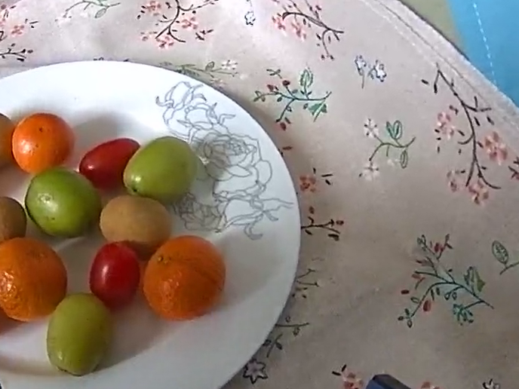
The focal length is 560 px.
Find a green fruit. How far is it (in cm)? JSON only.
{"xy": [78, 327], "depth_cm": 20.2}
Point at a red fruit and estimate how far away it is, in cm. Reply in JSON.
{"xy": [115, 269], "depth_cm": 21.6}
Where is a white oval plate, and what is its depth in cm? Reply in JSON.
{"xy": [161, 368], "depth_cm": 20.7}
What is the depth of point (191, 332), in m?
0.216
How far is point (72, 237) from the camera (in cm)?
23.7
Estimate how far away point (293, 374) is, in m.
0.212
